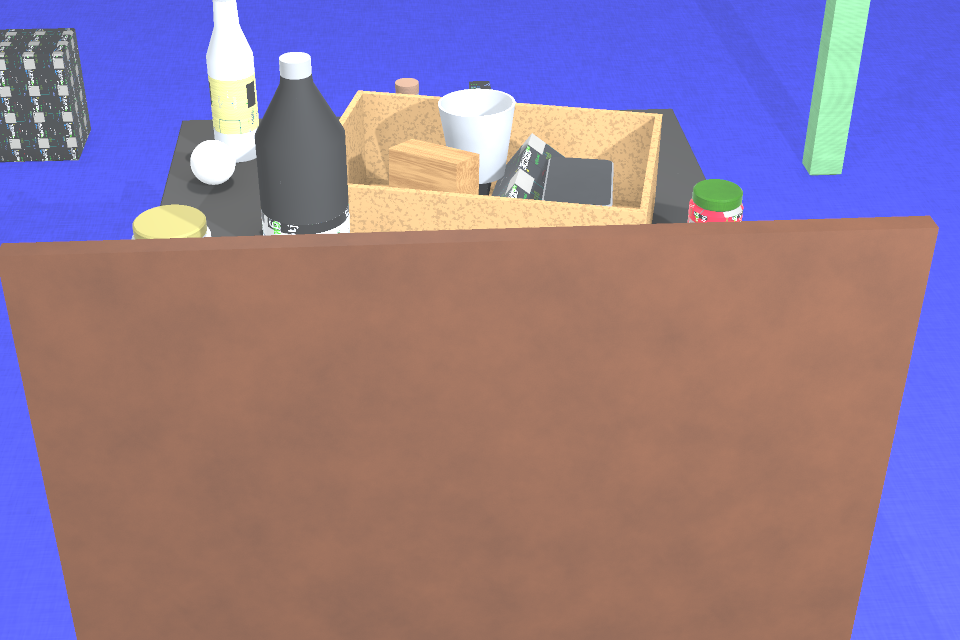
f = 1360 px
How much distance separates the camera from the phone at pixel (x=579, y=181) in feet? Digits only.
5.1
Work out how far the ball at pixel (x=213, y=162) is from the camera's viewpoint. In feet, please. Digits only.
5.6
Guess how far the cup at pixel (x=479, y=129) is from the lens. In feet, please. Digits only.
5.2
Say the depth of the spot at pixel (x=197, y=85). In feet, please. Digits only.
12.8
The block at pixel (x=433, y=168) or the spot at pixel (x=584, y=483): which one is farther away from the camera?
block at pixel (x=433, y=168)
i need the depth for the spot at pixel (x=315, y=191)
In feet, please. Digits only.
4.3
